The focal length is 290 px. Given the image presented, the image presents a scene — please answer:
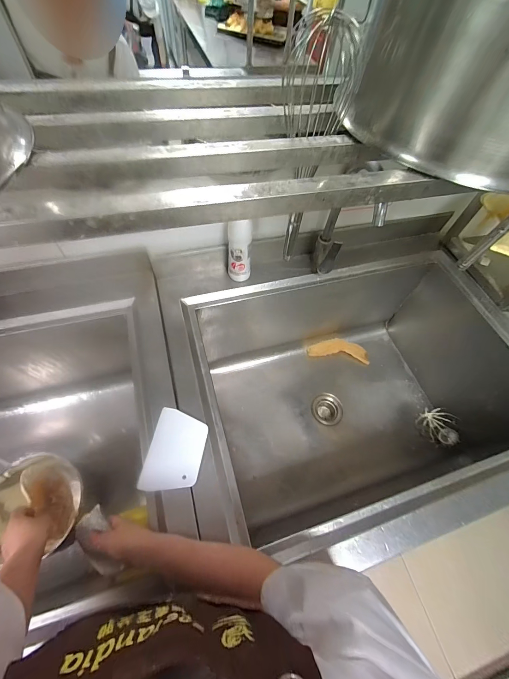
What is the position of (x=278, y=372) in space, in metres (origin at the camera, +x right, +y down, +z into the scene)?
(0.093, 0.129, 1.131)

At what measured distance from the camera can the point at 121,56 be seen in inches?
30.35

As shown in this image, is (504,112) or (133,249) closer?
(504,112)

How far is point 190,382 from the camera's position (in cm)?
63.4

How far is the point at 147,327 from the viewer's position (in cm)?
66.7

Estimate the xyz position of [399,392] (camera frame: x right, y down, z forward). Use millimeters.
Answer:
(571, 210, 1126)

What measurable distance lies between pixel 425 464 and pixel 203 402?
849mm

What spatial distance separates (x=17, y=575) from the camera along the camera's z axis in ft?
1.306

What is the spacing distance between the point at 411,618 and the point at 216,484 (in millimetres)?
1365

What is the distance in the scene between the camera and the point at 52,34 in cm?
59.2

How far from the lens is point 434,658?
1175mm

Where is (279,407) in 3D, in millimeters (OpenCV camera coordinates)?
(91, 252, 1046)

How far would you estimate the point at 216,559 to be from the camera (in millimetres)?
406

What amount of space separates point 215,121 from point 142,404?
1.723ft

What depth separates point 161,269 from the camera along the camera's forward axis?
75.8 centimetres

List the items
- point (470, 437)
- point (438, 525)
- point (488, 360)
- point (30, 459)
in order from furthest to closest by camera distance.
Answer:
point (470, 437)
point (488, 360)
point (30, 459)
point (438, 525)

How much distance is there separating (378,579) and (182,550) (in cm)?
133.5

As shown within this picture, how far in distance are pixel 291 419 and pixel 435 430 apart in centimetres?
47.2

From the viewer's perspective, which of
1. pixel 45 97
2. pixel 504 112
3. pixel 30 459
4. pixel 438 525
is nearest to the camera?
pixel 504 112

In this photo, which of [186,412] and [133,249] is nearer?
[186,412]

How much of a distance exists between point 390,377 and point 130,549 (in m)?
1.037

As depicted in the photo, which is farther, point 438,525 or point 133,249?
point 133,249

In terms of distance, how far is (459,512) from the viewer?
54.9 centimetres
